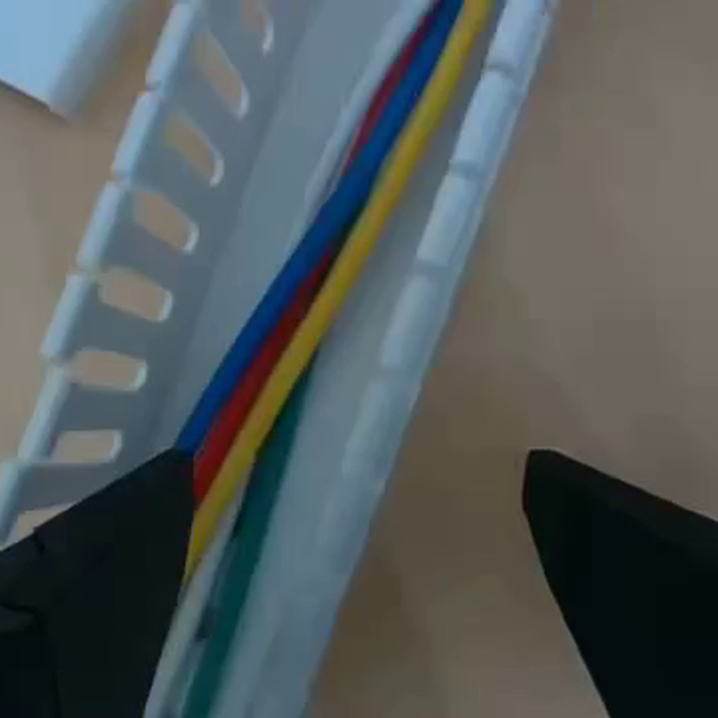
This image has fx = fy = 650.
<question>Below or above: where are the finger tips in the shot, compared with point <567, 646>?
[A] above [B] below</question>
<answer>A</answer>
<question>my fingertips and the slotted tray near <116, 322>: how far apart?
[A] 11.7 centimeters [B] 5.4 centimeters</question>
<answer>B</answer>
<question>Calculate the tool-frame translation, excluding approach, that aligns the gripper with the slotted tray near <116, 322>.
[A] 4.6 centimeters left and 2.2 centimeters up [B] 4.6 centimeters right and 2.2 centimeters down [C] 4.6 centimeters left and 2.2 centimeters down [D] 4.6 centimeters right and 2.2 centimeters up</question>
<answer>A</answer>
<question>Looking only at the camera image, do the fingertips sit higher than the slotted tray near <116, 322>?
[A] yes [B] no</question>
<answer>B</answer>
